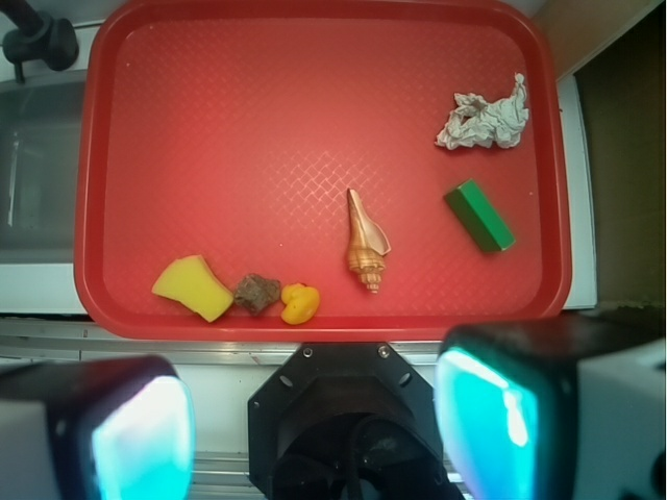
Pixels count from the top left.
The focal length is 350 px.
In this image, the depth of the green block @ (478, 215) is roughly 25.6 cm.
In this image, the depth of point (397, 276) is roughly 28.2 cm.
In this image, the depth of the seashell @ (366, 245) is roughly 25.9 cm.
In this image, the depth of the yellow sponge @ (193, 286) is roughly 26.2 cm.
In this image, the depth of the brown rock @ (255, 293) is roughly 26.8 cm.
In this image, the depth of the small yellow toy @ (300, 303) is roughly 26.3 cm.
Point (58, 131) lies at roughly 28.9 cm from the camera.
